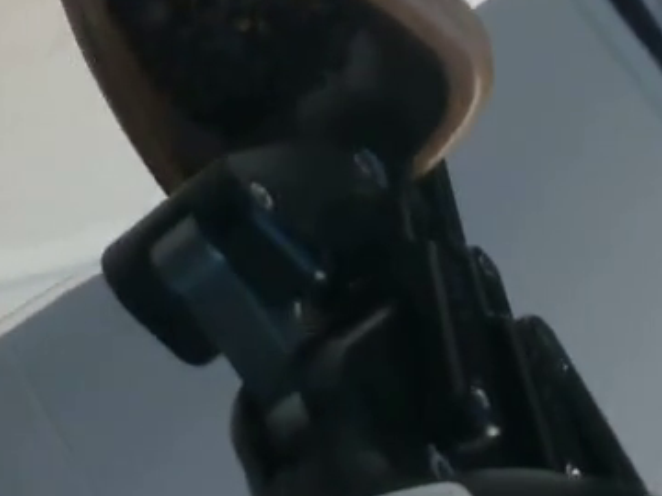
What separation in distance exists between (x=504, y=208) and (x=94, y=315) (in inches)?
19.67

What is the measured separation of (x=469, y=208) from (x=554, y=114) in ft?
0.454

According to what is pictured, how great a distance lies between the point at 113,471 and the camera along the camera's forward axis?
4.305ft

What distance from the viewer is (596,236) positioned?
1.282 m

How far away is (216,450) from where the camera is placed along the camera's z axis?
1299 mm

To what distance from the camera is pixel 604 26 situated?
4.282 ft

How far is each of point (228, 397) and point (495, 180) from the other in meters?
0.396

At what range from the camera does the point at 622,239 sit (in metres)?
1.278

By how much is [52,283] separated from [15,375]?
0.702m

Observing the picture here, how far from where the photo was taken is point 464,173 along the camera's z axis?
1.312m

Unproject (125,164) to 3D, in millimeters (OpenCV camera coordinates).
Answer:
(-110, -45, 600)

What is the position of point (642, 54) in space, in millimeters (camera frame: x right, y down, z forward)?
(342, -213, 1298)

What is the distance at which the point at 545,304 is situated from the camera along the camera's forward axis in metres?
1.281

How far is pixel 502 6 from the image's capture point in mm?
1326

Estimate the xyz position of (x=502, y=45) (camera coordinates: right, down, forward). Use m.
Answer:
(0.194, -0.230, 1.321)

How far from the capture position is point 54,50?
46.2 centimetres

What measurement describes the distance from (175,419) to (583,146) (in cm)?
56.2

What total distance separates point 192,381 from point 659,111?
607 millimetres
